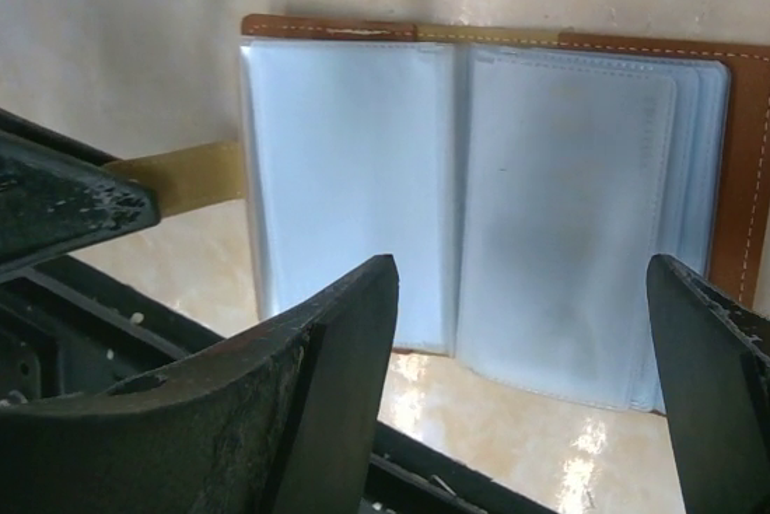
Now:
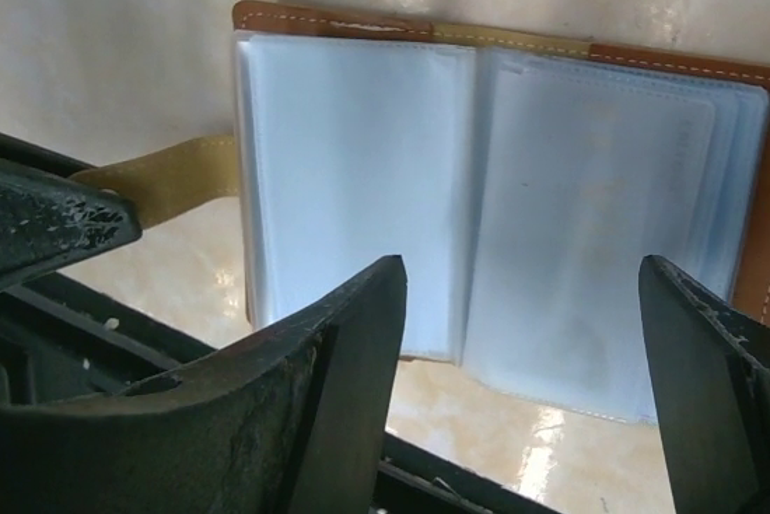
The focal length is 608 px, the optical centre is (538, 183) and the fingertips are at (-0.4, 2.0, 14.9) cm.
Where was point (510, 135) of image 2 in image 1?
[488, 124]
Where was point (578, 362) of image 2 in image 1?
[567, 350]
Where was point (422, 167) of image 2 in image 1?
[408, 161]
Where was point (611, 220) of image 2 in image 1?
[589, 204]
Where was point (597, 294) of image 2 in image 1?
[580, 280]
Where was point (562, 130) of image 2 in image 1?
[538, 115]
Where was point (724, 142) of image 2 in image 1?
[688, 117]
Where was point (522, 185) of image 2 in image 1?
[504, 172]
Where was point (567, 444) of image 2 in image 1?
[553, 434]
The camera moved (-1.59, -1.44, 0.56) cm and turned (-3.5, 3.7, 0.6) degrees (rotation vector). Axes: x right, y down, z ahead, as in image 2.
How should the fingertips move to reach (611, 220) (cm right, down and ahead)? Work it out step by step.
Same point in image 1: (589, 204)
Lens distortion: small
Without the rotation = (589, 204) rotated by (3.5, -3.7, -0.6) degrees = (550, 166)
Shift in x = 550 - 611 = -61 px
Pixels from centre = 550 - 538 = 12 px
Depth = (focal length * move right - pixels from centre * move ahead) / shift = (608 * (-1.59) - 12 * 0.56) / (-61) = (-966.72 - 6.72) / (-61) = -973.44 / (-61) = 16.0 cm
Right of the camera = (x - centre x) * depth / focal length = (611 - 538) * 16.0 / 608 = 1.9 cm
Down from the camera = (y - centre y) * depth / focal length = (220 - 183) * 16.0 / 608 = 1.0 cm
From the fingertips = (right, down, depth) - fingertips = (1.9, 1.0, 16.0) - (-0.4, 2.0, 14.9) = (2.3, -1.0, 1.1) cm
If I closed now, would that point be between the fingertips? no
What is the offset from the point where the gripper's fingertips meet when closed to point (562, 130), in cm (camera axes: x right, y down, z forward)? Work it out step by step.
Same point in image 1: (538, 115)
Lens distortion: small
Without the rotation = (538, 115) rotated by (3.5, -3.7, -0.6) degrees = (498, 77)
Shift in x = 498 - 562 = -64 px
Pixels from centre = 498 - 538 = -40 px
Depth = (focal length * move right - pixels from centre * move ahead) / shift = (608 * (-1.59) - (-40) * 0.56) / (-64) = (-966.72 - (-22.4)) / (-64) = -944.32 / (-64) = 14.8 cm
Right of the camera = (x - centre x) * depth / focal length = (562 - 538) * 14.8 / 608 = 0.6 cm
Down from the camera = (y - centre y) * depth / focal length = (130 - 183) * 14.8 / 608 = -1.3 cm
From the fingertips = (right, down, depth) - fingertips = (0.6, -1.3, 14.8) - (-0.4, 2.0, 14.9) = (1.0, -3.3, -0.1) cm
If I closed now, would that point be between the fingertips? no
